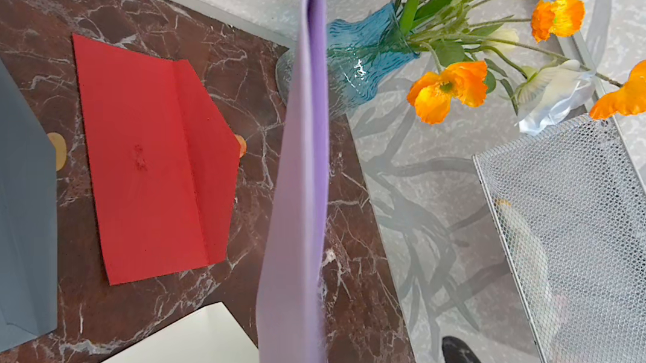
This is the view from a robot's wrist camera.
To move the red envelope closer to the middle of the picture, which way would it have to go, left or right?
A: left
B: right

B: right

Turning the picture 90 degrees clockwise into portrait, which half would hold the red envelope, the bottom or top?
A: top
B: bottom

A: top

